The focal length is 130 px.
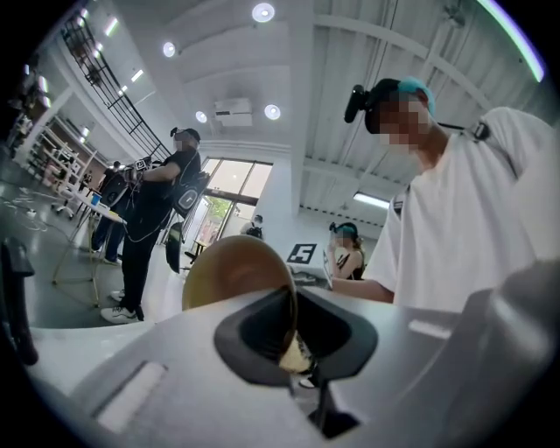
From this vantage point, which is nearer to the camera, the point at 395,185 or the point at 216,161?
the point at 395,185

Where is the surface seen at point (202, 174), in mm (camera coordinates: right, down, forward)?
(-688, -382, 938)

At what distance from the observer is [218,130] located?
487.2 centimetres

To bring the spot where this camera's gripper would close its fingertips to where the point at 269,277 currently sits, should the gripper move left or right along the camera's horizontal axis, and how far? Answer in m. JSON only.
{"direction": "left", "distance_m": 0.025}

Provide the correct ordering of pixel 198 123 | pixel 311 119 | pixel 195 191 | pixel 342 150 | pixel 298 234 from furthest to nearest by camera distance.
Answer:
1. pixel 198 123
2. pixel 298 234
3. pixel 342 150
4. pixel 311 119
5. pixel 195 191

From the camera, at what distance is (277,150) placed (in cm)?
479.1

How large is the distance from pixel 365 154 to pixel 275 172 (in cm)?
327.4

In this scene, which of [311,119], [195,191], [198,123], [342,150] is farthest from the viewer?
[198,123]

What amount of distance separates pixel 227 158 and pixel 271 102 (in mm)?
3165

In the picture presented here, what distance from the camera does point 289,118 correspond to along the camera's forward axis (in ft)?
12.682

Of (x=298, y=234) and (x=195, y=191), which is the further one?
(x=298, y=234)

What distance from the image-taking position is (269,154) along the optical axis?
503.1 cm

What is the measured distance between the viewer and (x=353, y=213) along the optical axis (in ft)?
11.555

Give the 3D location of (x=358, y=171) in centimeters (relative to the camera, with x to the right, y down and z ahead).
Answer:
(133.2, -93.5, 219.8)

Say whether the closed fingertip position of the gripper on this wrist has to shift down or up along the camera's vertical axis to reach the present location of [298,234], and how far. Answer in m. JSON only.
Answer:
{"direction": "down", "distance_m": 0.338}

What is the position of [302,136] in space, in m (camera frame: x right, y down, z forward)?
(0.220, -1.199, 1.681)

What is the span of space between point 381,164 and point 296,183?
67.34 inches

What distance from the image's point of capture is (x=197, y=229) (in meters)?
4.327

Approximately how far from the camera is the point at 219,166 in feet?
17.508

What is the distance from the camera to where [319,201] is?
11.519ft

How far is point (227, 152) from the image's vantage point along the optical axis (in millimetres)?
5210

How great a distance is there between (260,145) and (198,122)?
3.267 meters

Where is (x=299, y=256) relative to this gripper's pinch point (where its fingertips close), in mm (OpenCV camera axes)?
(16, 12, 127)

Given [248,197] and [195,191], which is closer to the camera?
[195,191]

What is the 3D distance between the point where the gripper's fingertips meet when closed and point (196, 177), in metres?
1.129

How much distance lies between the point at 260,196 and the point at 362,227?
3.377 meters

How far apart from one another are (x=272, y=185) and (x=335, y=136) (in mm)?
2899
